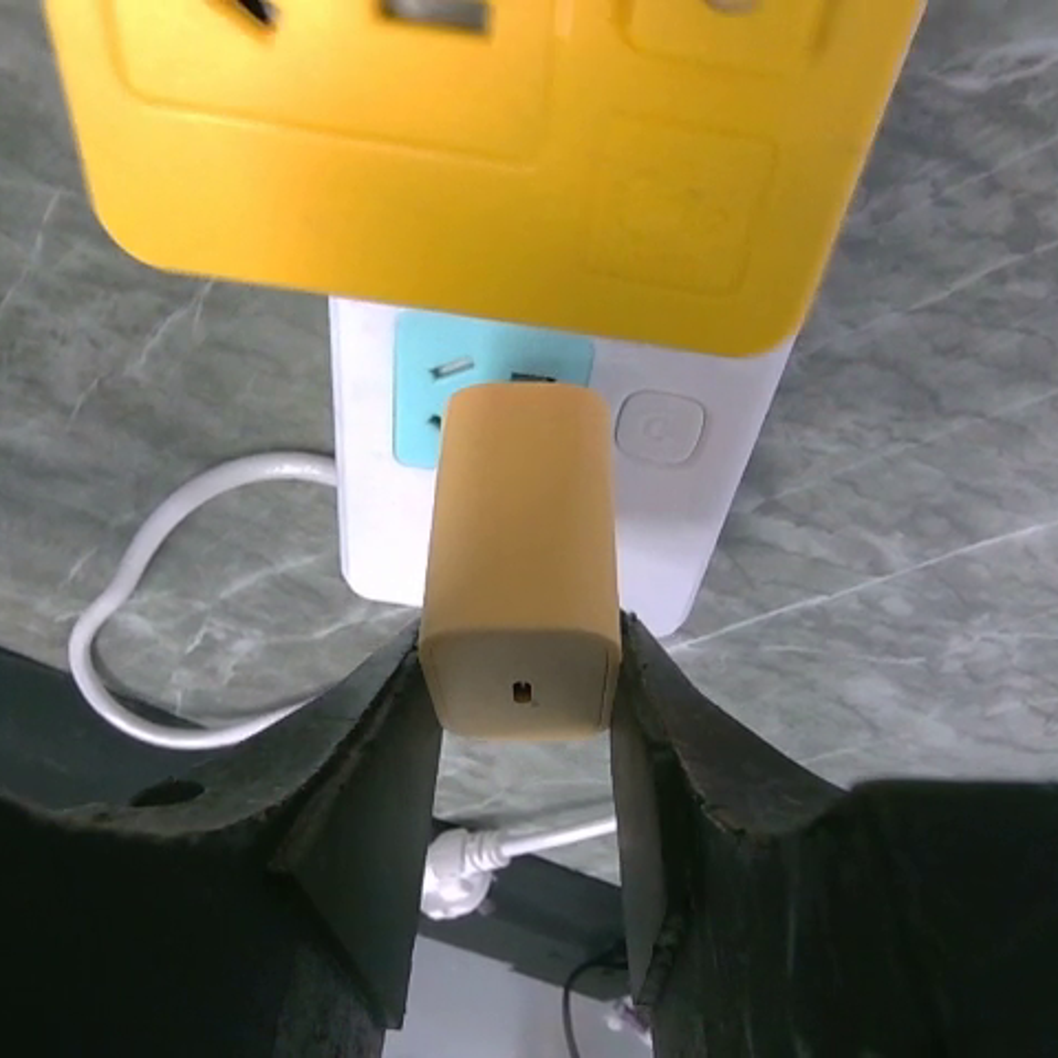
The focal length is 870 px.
**Question:** A caption banner slides in from one edge of the photo. From which edge, bottom or top, must it come to cover the white power strip before the yellow plug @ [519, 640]?
**Answer:** top

**Question:** To slide the white power strip toward the yellow plug, which way do I push it, left or right, from the camera's view?
**Answer:** left

**Question:** If someone who confuses left with right were asked to point at the object on the left here, which would they point at, the yellow plug or the white power strip?
**Answer:** the white power strip

